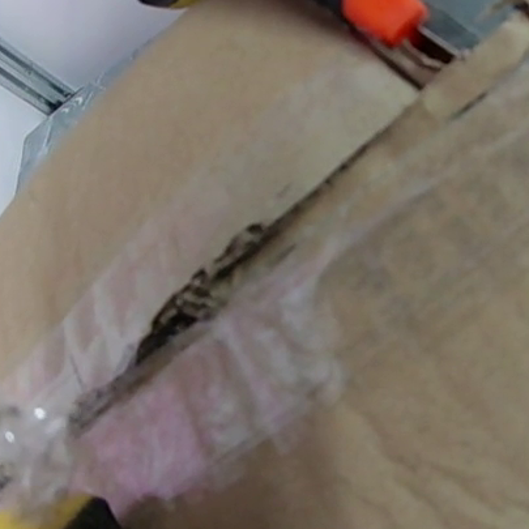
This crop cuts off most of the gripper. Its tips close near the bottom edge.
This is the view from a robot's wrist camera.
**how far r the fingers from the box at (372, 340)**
about 1.7in

